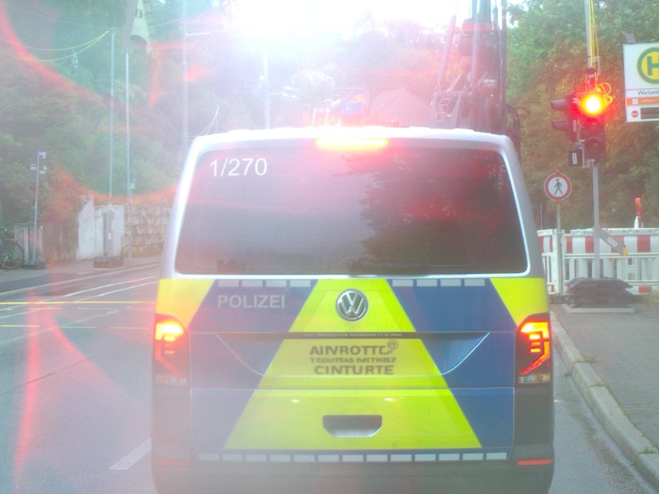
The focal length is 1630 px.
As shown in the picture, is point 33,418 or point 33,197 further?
point 33,197

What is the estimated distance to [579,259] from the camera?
2408 centimetres

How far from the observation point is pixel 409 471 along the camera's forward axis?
6.97 metres

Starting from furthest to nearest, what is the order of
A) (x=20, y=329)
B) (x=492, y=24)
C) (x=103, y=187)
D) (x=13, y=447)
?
(x=492, y=24) → (x=103, y=187) → (x=20, y=329) → (x=13, y=447)

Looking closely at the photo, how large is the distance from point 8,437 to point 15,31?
3778 centimetres

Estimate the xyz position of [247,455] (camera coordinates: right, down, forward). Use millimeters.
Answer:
(-349, 886, 6989)

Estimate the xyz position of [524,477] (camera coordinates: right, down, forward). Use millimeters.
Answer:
(832, 976, 6933)

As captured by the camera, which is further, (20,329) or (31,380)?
(20,329)

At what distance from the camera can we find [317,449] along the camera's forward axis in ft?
22.9

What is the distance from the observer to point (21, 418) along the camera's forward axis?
12.4 metres

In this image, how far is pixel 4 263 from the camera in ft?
123

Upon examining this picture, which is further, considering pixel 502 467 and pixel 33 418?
pixel 33 418

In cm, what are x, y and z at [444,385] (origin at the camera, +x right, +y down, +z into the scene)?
(49, 59, 699)

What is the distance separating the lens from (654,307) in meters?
23.4

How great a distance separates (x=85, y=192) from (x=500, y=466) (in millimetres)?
38500

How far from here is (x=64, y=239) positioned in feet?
142

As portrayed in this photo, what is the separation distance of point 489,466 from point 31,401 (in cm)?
727

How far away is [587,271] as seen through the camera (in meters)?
26.3

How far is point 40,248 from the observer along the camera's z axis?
40.9 metres

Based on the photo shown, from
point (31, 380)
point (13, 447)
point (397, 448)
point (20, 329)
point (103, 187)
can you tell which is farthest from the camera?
point (103, 187)

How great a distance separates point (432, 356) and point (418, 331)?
126 mm

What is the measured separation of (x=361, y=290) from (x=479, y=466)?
0.91 metres

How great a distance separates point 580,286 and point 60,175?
20944mm
